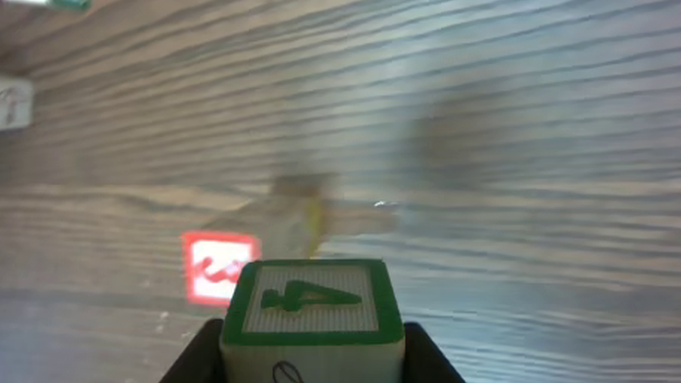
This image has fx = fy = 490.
From the camera's point of view, is the spot at pixel (195,26) or the spot at pixel (389,295) farther away? Reply in plain English. -> Of the spot at pixel (389,295) and the spot at pixel (195,26), the one with the larger depth is the spot at pixel (195,26).
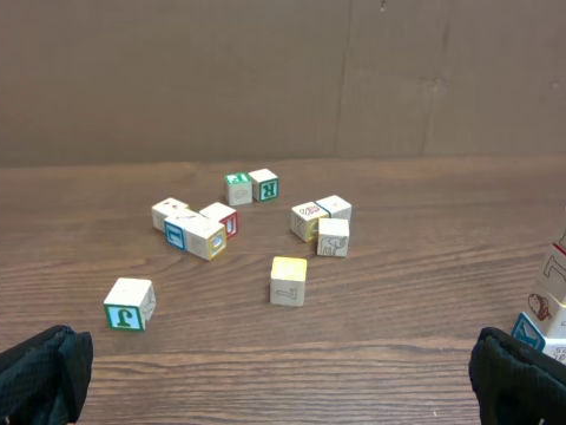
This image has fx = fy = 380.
From the camera's point of view, is the spot at pixel (535,67) or the spot at pixel (361,287) farther away? Reply in plain English. -> Of the spot at pixel (361,287) and the spot at pixel (535,67), the one with the larger depth is the spot at pixel (535,67).
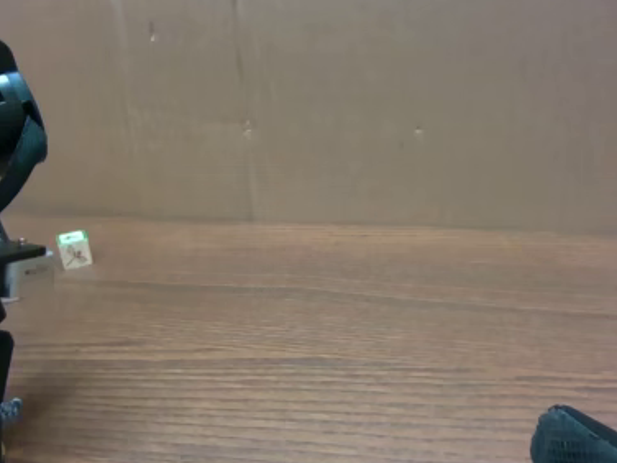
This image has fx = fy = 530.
From the camera's point of view, is the spot at pixel (534,386) or the spot at pixel (420,452) farther away? Reply in plain English. -> Of the spot at pixel (420,452) and the spot at pixel (534,386), the one with the larger depth is the spot at pixel (534,386).
